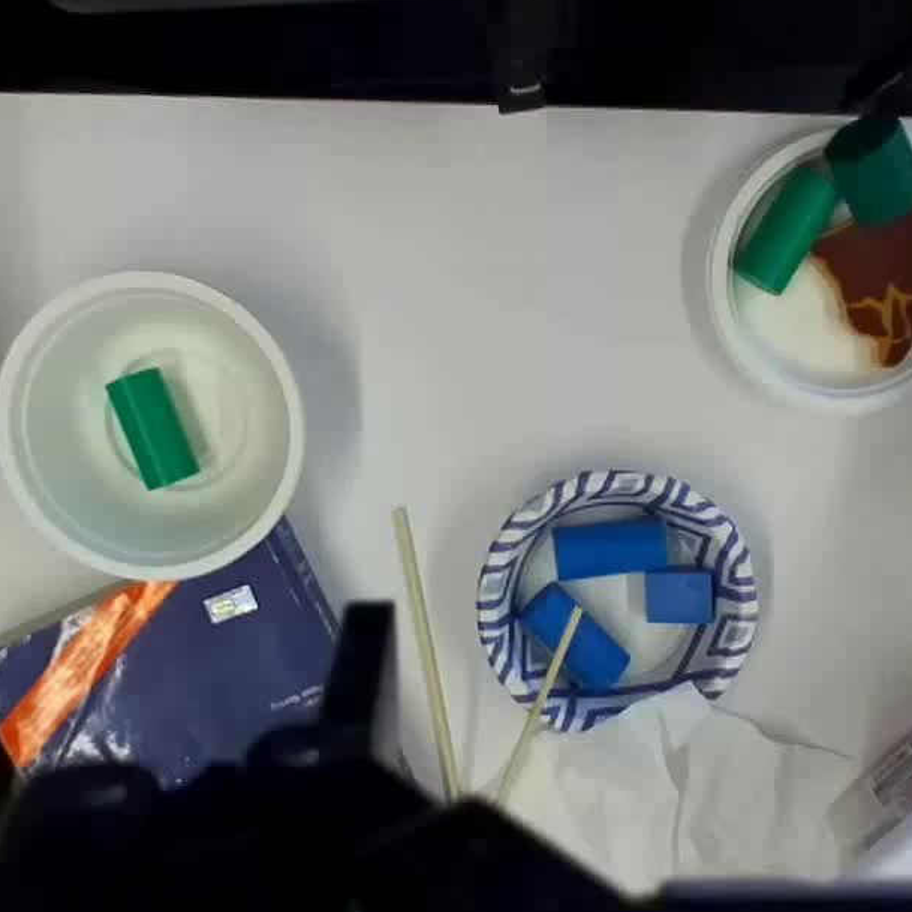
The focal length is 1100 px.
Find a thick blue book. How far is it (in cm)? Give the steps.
Location: (171, 667)
Opposite edges: (5, 746), (328, 607)
Size in the image = √((328 - 5)² + (746 - 607)²) = 352 px
Physical size ≈ 18.1 cm
Distance = focal length · physical size / size in the image = 1100 · 18.1 / 352 = 56.6 cm
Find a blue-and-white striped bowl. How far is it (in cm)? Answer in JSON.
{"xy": [650, 494], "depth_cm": 58.1}
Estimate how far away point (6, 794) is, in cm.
60.0
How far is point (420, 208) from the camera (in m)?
0.588
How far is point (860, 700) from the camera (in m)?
0.643
